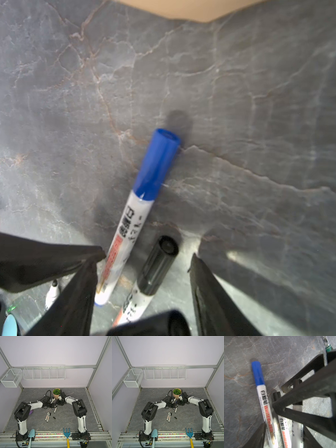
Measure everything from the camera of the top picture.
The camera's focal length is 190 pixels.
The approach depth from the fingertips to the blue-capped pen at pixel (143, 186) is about 0.02 meters.
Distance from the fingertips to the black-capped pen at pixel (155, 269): 0.01 meters.
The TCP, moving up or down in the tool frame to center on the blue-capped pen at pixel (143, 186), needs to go 0.03 meters up.
